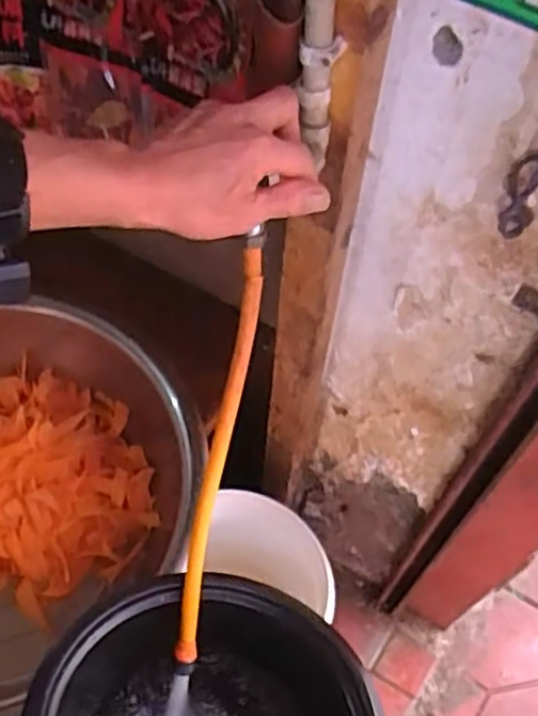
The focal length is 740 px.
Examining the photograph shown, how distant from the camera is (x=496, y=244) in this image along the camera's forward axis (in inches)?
26.85

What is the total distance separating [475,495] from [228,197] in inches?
23.09

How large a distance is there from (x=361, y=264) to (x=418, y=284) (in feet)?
0.225

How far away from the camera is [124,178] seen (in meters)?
0.464

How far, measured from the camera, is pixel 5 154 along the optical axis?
0.410 m

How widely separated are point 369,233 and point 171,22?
26.7 centimetres

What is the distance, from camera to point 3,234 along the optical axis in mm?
425

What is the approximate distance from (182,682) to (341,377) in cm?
43.2

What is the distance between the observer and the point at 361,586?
1351mm

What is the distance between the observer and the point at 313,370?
91.1 cm

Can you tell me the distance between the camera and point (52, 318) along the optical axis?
0.983 meters

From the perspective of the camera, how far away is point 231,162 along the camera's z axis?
485mm

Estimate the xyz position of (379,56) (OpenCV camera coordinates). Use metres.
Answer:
(0.079, -0.219, 0.586)

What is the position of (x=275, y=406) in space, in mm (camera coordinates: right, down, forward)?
(6, 69, 991)

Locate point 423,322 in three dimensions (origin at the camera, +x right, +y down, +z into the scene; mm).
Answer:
(160, -32, 804)

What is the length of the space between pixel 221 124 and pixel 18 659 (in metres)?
0.680

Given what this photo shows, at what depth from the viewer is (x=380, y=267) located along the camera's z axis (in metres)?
0.786
